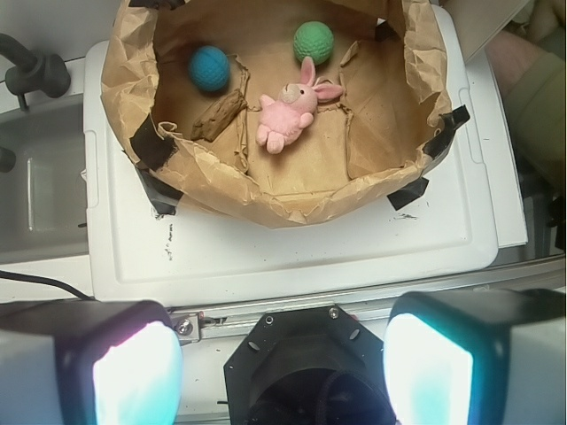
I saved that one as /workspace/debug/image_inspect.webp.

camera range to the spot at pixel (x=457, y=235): 28.3 cm
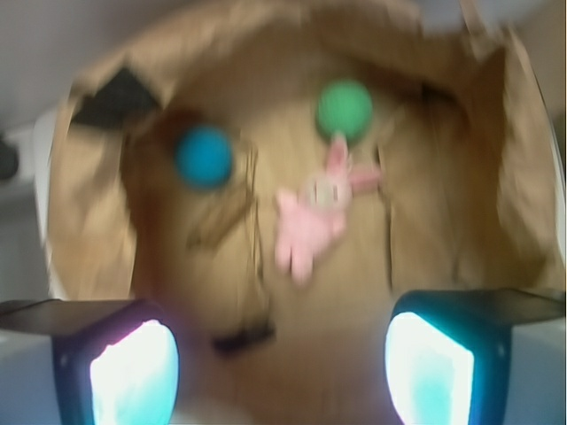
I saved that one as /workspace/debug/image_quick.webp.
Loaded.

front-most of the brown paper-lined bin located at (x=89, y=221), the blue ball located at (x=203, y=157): The brown paper-lined bin
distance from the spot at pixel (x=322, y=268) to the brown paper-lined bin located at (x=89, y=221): 16.2 cm
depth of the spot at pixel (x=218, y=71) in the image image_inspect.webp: 26.7 cm
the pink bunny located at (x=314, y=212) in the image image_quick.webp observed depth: 19.8 cm
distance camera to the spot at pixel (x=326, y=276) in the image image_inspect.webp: 28.1 cm
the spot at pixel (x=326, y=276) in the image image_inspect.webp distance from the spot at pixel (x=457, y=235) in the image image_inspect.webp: 13.9 cm
